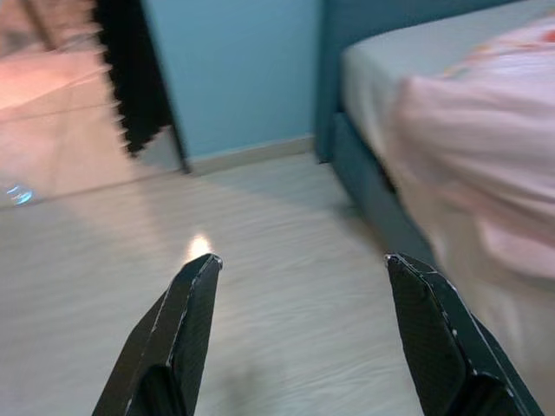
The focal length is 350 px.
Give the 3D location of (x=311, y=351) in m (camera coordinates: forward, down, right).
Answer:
(0.793, 0.323, 0.070)

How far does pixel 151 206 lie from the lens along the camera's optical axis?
40.11 inches

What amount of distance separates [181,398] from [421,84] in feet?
1.660

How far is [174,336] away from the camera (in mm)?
71

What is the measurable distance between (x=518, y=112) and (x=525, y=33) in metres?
0.169

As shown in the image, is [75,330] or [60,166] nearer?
[75,330]

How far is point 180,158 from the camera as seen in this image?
1056 mm

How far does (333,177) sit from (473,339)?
103.7cm

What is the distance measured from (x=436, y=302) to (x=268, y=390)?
2.501 ft

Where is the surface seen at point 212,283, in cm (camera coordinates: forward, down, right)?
(10.3, 2.2, -2.0)

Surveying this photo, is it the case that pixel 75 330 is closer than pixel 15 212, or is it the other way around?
pixel 75 330

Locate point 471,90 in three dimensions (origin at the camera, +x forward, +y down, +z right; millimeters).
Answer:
(442, -147, 239)

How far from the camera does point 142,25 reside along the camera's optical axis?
0.792 meters

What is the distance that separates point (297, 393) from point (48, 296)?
63.7 centimetres

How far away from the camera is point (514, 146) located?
1.372 feet

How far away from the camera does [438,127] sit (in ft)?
1.568

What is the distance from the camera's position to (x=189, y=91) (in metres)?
0.900

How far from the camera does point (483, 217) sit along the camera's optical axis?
505 mm

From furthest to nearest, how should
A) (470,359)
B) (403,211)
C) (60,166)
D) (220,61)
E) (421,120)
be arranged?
(60,166), (220,61), (403,211), (421,120), (470,359)

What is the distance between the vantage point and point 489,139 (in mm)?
436

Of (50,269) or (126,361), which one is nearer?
(126,361)

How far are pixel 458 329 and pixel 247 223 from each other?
3.032 feet

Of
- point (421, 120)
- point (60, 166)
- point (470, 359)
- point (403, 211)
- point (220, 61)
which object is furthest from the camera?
point (60, 166)
